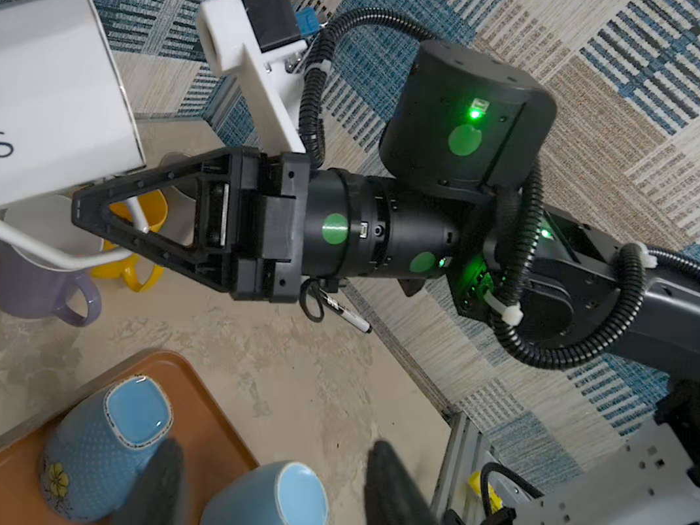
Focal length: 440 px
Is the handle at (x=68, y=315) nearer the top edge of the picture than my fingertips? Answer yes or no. Yes.
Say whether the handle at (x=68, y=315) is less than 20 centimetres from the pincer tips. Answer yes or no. No.
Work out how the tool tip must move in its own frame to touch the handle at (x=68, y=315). 21.5 centimetres to the left, 19.3 centimetres down, 28.9 centimetres forward.
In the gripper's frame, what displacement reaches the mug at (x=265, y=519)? 1.7 centimetres to the left, 27.5 centimetres down, 15.1 centimetres forward.
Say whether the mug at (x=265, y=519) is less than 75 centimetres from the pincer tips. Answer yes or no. Yes.
